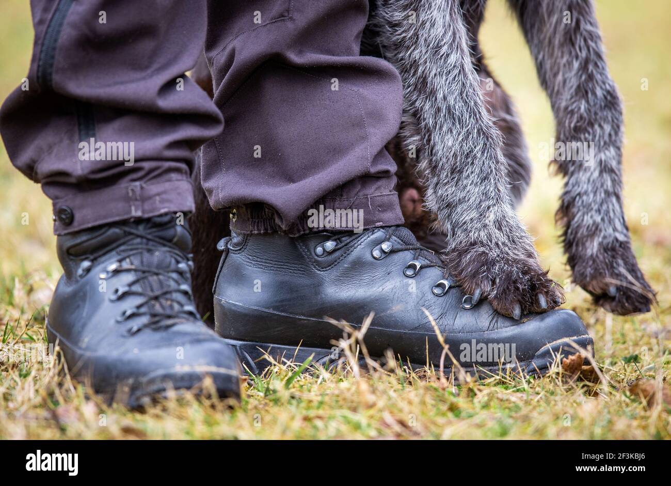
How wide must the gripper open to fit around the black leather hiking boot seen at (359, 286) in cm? 9.9 centimetres
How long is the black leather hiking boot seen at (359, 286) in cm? 30.1 centimetres
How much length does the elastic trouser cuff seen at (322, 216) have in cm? 13.5 centimetres
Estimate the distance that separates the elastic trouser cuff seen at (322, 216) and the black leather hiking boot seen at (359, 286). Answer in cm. 6.2 centimetres
